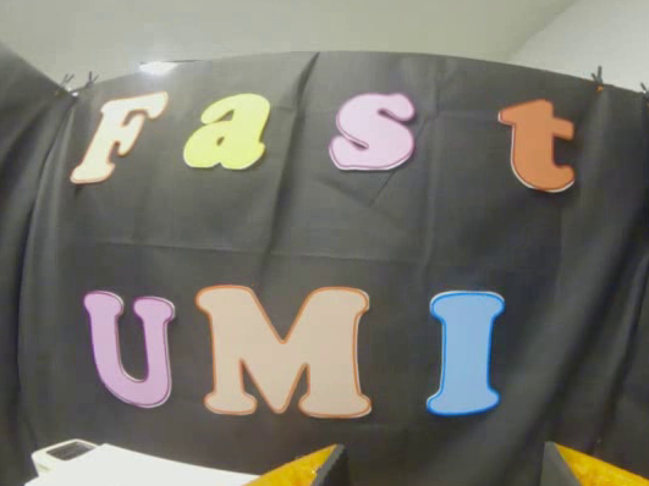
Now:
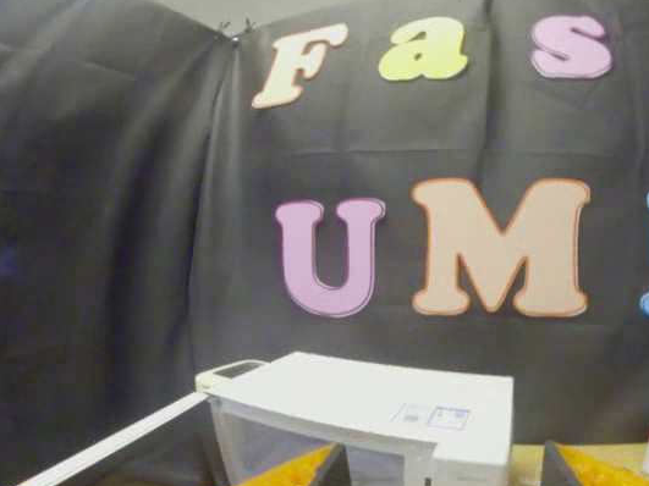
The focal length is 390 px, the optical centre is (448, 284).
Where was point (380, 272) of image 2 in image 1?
[176, 370]
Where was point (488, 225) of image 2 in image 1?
[268, 333]
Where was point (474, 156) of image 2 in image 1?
[258, 260]
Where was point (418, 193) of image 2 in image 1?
[202, 299]
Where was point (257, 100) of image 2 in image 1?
[75, 175]
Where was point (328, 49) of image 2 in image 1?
[145, 122]
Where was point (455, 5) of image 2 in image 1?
[273, 78]
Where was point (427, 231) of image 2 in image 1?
[211, 337]
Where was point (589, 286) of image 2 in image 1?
[372, 390]
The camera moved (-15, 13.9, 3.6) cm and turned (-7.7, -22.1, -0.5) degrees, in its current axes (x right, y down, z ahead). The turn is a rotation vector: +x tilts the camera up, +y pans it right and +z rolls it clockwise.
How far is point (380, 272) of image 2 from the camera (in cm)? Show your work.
Same point in image 1: (176, 370)
Lens distortion: too large to triangulate
Depth: about 86.4 cm
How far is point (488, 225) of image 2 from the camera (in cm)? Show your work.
Same point in image 1: (268, 333)
Lens distortion: too large to triangulate
Depth: about 80.9 cm
